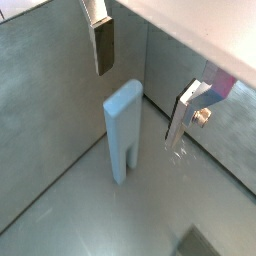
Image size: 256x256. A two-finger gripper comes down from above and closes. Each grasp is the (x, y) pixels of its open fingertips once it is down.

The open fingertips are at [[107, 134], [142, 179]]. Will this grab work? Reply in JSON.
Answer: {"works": false, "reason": "finger_hits_object"}

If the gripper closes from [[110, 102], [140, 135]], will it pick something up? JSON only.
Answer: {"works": true}

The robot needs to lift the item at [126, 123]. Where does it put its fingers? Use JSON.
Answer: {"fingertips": [[97, 133], [149, 103]]}

